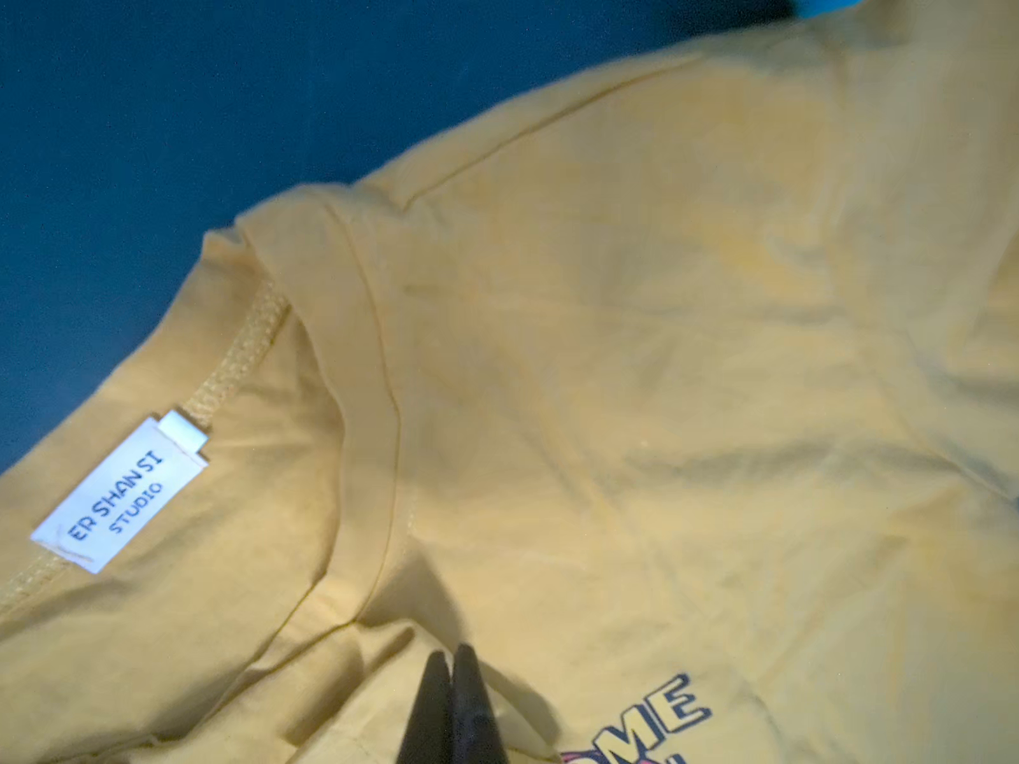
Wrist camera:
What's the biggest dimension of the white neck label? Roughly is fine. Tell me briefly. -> Best guess, 2 inches.
